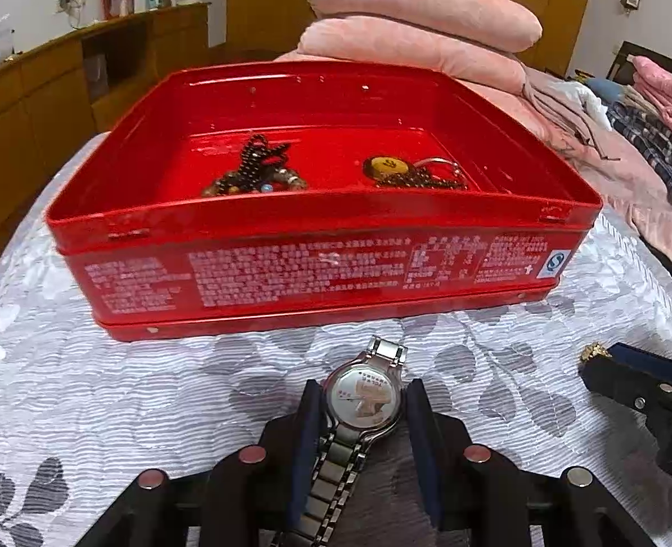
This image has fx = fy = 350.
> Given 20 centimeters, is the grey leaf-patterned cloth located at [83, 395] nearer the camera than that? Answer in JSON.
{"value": true}
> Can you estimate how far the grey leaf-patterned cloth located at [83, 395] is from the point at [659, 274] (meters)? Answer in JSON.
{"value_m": 0.408}
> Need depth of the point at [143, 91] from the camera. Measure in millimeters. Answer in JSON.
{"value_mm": 1573}
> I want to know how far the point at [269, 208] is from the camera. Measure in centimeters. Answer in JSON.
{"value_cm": 10.3}
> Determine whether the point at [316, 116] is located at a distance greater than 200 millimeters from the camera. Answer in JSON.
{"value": true}
